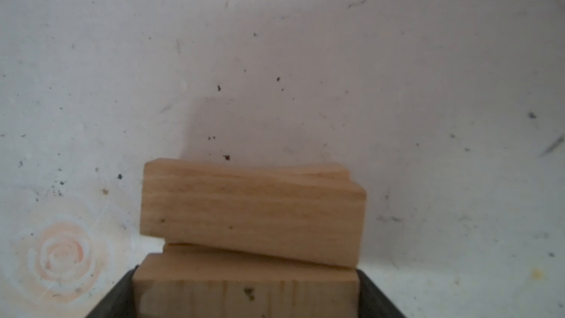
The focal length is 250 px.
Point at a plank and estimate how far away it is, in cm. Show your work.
Position in the image: (246, 311)
Edge pixels: (134, 293), (358, 301)
Size in the image = √((358 − 134)² + (301 − 293)²) = 224 px
Physical size ≈ 7.3 cm
Distance from the camera = focal length × physical size ÷ size in the image = 250 × 7.3 ÷ 224 = 8.1 cm
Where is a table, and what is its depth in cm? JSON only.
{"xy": [262, 118], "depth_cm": 11.2}
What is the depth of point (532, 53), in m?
0.10
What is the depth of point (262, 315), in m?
0.08
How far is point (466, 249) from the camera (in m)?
0.11
